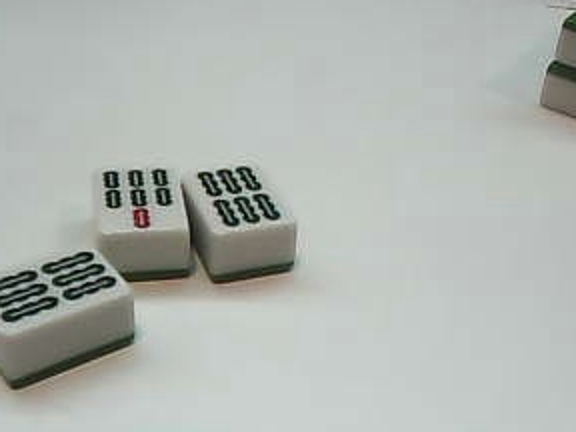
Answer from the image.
the spot at pixel (449,151) vs the spot at pixel (267,351) nearer: The spot at pixel (267,351)
camera range to the spot at pixel (321,179): 39.6 cm
range to the spot at pixel (303,233): 36.1 cm
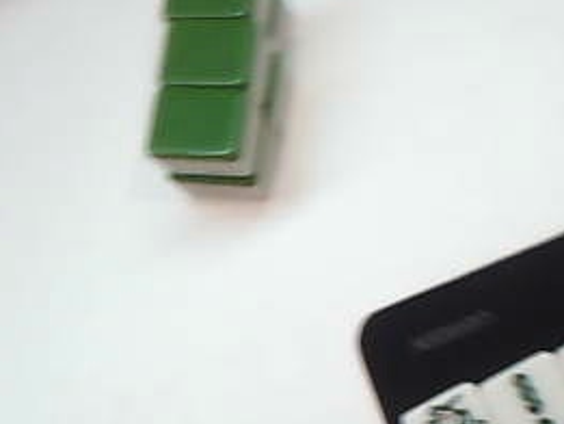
the spot at pixel (491,388) vs the spot at pixel (431,213) nearer: The spot at pixel (491,388)
camera range to the spot at pixel (314,401): 42.3 cm
range to the spot at pixel (515,228): 42.1 cm
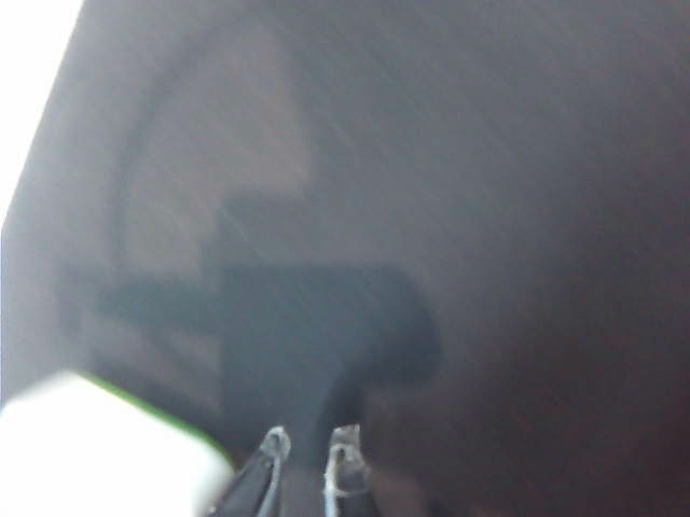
camera range to the spot at pixel (253,338): 11.4 cm
range to the spot at pixel (197,297): 11.5 cm
